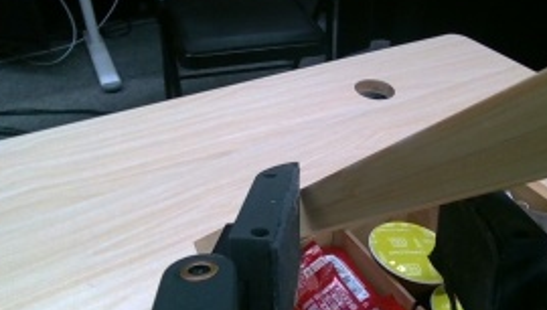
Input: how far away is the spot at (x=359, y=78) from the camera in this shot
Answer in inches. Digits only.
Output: 22.1
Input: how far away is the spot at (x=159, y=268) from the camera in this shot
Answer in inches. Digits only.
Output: 12.7
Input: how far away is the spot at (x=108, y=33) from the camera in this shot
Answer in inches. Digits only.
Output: 84.4
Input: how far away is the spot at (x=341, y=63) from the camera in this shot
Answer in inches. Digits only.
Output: 23.2
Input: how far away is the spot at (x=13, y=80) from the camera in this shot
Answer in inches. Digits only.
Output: 70.6
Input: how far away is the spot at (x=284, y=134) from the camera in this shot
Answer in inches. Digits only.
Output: 18.0
